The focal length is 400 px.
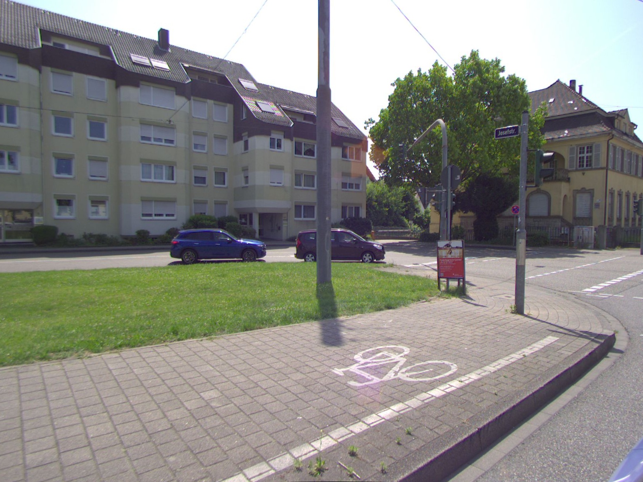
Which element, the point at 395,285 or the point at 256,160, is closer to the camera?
the point at 395,285

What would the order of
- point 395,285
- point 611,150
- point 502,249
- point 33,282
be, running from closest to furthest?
point 395,285, point 33,282, point 502,249, point 611,150

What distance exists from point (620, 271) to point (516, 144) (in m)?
16.7

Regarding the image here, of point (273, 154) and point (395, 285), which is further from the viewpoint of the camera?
point (273, 154)

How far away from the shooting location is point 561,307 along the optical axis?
783 cm

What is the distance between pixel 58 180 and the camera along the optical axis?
27.8 meters

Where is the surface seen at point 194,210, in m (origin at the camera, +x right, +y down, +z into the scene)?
(-10.48, -2.42, 33.48)

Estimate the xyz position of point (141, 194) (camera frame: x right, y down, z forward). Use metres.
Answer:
(-13.17, -3.29, 29.71)

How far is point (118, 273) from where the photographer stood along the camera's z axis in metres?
13.5

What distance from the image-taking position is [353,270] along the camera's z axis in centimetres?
1340

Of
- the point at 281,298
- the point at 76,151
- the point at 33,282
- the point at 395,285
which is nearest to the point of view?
the point at 281,298

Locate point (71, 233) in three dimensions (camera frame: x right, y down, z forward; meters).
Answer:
(-17.27, -0.53, 28.36)

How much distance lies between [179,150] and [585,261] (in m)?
27.7

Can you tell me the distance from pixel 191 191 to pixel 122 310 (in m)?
27.4

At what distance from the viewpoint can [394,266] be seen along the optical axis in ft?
52.4

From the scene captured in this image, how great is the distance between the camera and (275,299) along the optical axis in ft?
25.9

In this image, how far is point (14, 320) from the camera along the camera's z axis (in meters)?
6.44

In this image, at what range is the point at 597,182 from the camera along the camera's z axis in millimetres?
31836

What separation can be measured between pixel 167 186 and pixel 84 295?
75.7 ft

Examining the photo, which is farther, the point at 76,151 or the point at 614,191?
the point at 614,191

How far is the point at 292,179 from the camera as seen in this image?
34.9 meters

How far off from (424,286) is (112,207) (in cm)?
2736

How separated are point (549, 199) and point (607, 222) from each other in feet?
15.4
